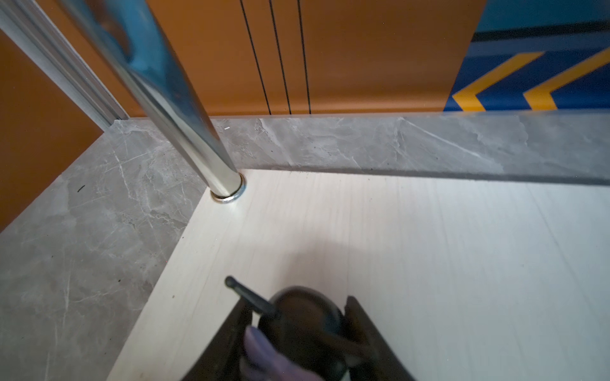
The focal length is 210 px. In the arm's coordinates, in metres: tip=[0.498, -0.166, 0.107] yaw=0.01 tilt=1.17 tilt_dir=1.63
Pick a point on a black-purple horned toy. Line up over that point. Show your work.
Black-purple horned toy: at (304, 316)
Spot straight below the gripper: (298, 307)
Gap right in the image ≈ 0.004 m
Gap up in the image ≈ -0.008 m
Image right, in the arm's axes = (cos(yaw), sin(yaw)) = (cos(0.01), sin(0.01)) = (1.000, 0.010)
Image up, in the arm's axes = (-sin(yaw), cos(yaw)) = (-0.010, 1.000)
Move = gap right × image right + gap up × image up = 0.004 × (1.000, 0.010) + (-0.008) × (-0.010, 1.000) = (0.004, -0.008) m
New position = tip + move = (0.498, -0.166) + (0.004, -0.008) = (0.502, -0.174) m
Length of the move = √(0.004² + (-0.008)²) = 0.009 m
Already lined up (within 0.02 m)? 0.009 < 0.02, so yes
